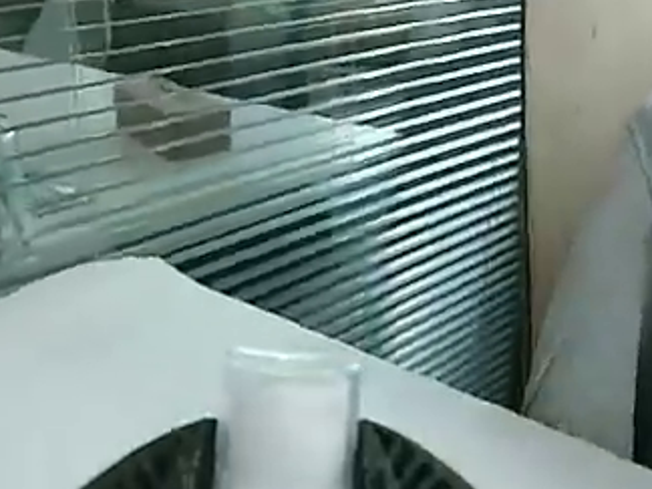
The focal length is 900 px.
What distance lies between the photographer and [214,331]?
62.1 cm

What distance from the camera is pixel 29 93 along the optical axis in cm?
71.4

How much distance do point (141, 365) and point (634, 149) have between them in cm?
32.3

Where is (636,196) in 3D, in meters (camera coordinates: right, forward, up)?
(0.168, 0.495, 0.026)

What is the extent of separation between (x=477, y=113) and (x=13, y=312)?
687 mm

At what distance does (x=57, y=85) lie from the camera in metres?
0.732

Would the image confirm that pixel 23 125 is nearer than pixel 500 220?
Yes

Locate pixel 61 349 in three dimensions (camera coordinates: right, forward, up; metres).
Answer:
(-0.176, 0.597, -0.069)

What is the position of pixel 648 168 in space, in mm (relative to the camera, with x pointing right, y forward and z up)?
(171, 486, 40)

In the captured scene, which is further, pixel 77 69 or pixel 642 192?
pixel 77 69

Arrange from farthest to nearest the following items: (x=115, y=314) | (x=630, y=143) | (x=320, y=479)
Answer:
(x=115, y=314) > (x=630, y=143) > (x=320, y=479)

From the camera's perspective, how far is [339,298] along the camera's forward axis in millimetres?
1035

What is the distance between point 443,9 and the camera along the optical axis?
1.049m

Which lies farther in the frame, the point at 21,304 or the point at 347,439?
the point at 21,304

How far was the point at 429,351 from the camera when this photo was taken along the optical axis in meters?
1.180

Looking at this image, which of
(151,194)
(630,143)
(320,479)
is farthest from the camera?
(151,194)

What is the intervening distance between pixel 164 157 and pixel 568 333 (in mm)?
426

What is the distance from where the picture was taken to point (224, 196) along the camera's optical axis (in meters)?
0.884

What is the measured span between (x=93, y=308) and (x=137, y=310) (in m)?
0.033

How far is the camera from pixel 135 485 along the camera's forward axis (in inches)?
4.32

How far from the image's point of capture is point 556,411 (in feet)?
1.809

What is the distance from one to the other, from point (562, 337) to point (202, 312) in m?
0.250

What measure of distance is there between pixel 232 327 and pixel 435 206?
555mm
